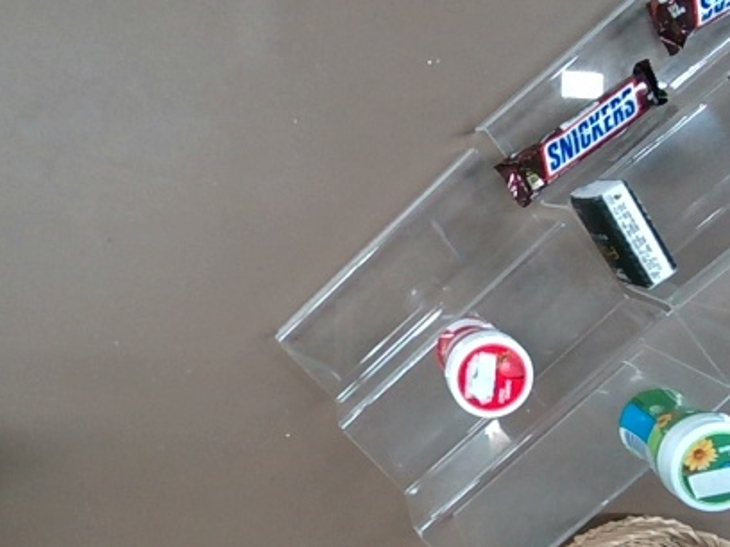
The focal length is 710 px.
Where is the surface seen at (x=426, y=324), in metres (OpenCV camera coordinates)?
(0.052, 0.043, 0.598)

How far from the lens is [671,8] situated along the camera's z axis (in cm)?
54.7

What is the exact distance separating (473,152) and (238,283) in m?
0.222

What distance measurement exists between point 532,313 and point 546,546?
188 mm

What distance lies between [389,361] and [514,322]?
11.1cm

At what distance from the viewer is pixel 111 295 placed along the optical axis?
0.597m

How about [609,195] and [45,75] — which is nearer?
[609,195]

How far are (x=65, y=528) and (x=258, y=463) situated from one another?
18.4cm

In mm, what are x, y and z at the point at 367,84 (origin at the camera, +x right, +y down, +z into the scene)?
(2, -152, 585)

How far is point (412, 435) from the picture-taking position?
0.589 metres

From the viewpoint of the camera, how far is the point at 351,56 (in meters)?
0.582

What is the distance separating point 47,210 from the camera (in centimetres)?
58.9

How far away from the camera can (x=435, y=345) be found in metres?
0.497

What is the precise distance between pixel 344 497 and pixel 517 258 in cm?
25.7

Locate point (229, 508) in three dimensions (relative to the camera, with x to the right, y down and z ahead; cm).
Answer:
(-12.0, 20.9, 61.5)

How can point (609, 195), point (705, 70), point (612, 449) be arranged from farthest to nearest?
point (705, 70), point (612, 449), point (609, 195)

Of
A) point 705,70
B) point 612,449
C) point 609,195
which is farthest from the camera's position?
point 705,70

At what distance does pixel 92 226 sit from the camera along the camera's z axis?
0.591 meters

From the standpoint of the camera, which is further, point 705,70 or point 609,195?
point 705,70

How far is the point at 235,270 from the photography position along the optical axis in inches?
23.51

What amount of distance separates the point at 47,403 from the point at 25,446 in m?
0.044

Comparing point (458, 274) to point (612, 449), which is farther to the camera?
point (458, 274)

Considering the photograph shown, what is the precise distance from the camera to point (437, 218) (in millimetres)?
595
